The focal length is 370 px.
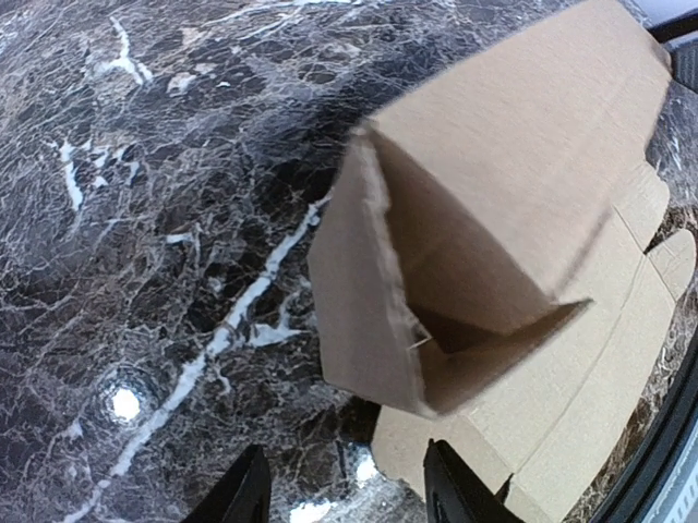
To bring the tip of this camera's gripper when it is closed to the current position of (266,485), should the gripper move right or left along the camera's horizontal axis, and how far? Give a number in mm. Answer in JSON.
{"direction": "left", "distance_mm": 23}

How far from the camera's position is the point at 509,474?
14.6 cm

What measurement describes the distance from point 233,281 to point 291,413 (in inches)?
2.25

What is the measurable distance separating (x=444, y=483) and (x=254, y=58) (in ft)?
0.65

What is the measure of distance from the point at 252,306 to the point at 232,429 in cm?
5.0

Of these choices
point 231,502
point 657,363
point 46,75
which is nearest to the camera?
point 231,502

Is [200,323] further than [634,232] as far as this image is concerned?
No

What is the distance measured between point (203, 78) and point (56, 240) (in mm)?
105

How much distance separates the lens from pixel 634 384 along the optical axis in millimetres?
172

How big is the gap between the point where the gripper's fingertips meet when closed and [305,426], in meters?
0.05

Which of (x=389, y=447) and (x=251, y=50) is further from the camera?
(x=251, y=50)

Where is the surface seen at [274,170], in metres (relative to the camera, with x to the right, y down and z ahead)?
(-0.029, -0.041, 0.160)

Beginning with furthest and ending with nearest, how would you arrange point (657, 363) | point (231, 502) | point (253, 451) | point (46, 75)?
point (657, 363) → point (46, 75) → point (253, 451) → point (231, 502)

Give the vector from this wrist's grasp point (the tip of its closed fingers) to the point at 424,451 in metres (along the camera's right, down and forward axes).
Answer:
(0.034, 0.026, 0.051)

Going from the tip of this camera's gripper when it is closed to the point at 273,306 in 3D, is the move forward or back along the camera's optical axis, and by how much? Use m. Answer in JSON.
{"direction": "forward", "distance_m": 0.054}

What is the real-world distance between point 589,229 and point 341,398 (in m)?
0.11

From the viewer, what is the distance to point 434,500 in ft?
0.27

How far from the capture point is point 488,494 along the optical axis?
63 mm

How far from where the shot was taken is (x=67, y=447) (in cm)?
11.5

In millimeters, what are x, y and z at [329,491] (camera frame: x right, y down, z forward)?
(-4, 93, 133)

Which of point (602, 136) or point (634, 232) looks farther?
point (634, 232)

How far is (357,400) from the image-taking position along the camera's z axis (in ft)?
0.47

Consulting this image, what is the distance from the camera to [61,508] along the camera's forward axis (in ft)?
0.35

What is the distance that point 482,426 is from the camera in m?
0.15

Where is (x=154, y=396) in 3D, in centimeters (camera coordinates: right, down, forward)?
(-7.3, 5.2, 12.9)

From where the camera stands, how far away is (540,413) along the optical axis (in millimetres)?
155

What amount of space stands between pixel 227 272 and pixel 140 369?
0.05 meters
